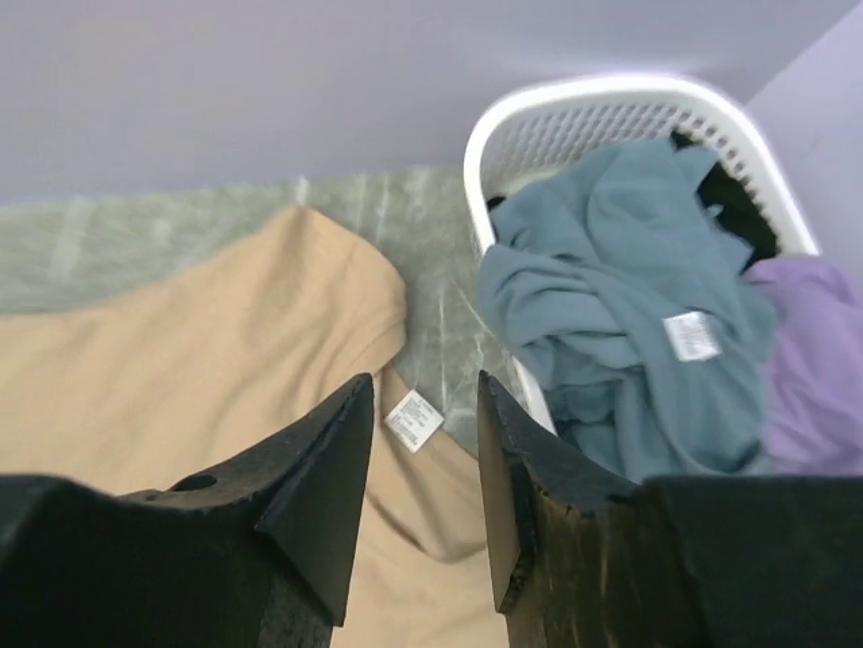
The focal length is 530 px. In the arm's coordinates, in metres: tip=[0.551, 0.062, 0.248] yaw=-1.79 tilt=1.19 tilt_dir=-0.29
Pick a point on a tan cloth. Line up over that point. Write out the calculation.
Tan cloth: at (132, 392)
Going straight down, the gripper lands at: (381, 447)
Offset right in the picture ≈ -0.161 m
Offset up in the picture ≈ 0.030 m
Picture right, in the arm's axes = (cos(yaw), sin(yaw)) = (cos(-1.79), sin(-1.79)) = (-0.217, -0.976)
Picture up, in the arm's axes = (-sin(yaw), cos(yaw)) = (0.976, -0.217)
Move = offset right * picture right + offset up * picture up = -0.161 * (-0.217, -0.976) + 0.030 * (0.976, -0.217) = (0.064, 0.151) m
New position = tip + move = (0.551, 0.062) + (0.064, 0.151) = (0.615, 0.213) m
Distance to move = sqrt(0.064^2 + 0.151^2) = 0.164 m
Lined up to begin with (within 0.02 m)? 0.164 >= 0.02, so no
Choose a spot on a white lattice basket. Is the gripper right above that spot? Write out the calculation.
White lattice basket: at (541, 127)
Going straight down, the gripper lands at: (381, 447)
Offset right in the picture ≈ 0.102 m
Offset up in the picture ≈ 0.220 m
Picture right, in the arm's axes = (cos(yaw), sin(yaw)) = (cos(-1.79), sin(-1.79)) = (-0.217, -0.976)
Picture up, in the arm's axes = (-sin(yaw), cos(yaw)) = (0.976, -0.217)
Move = offset right * picture right + offset up * picture up = 0.102 * (-0.217, -0.976) + 0.220 * (0.976, -0.217) = (0.193, -0.147) m
New position = tip + move = (0.551, 0.062) + (0.193, -0.147) = (0.744, -0.085) m
Distance to move = sqrt(0.193^2 + (-0.147)^2) = 0.243 m
Lined up (within 0.02 m)? 0.243 >= 0.02, so no
